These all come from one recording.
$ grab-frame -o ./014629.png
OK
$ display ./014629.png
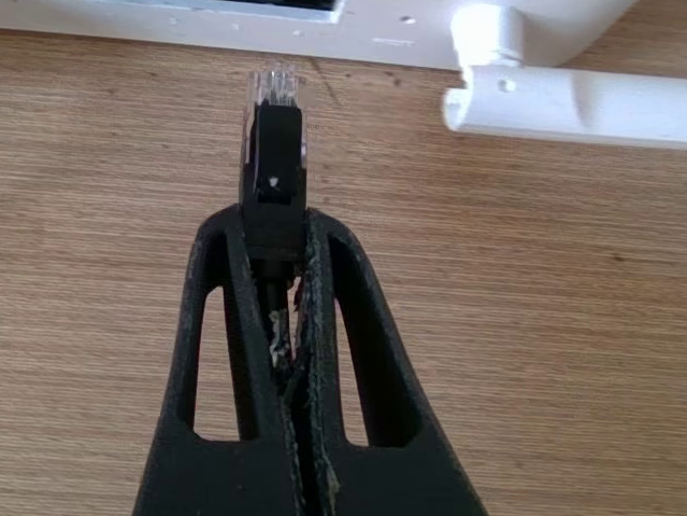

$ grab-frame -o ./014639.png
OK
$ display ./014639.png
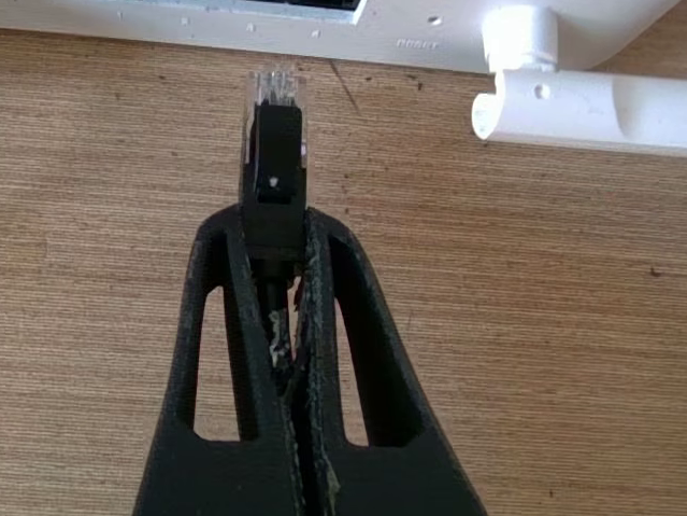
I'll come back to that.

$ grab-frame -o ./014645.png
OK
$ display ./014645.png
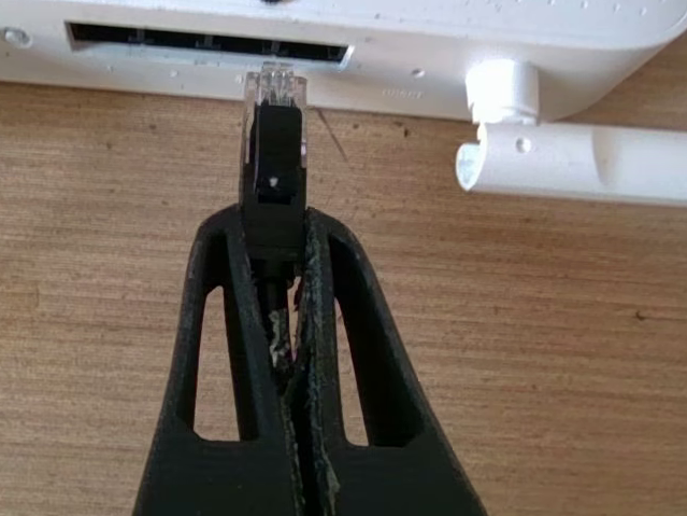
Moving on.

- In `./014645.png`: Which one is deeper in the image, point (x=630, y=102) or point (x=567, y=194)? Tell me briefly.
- Farther: point (x=630, y=102)
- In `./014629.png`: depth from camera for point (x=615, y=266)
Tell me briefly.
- Around 0.19 metres.
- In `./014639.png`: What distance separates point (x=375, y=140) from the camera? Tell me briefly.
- Approximately 0.17 metres.
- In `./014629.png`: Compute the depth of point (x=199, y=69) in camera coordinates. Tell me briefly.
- I'd say 0.18 metres.
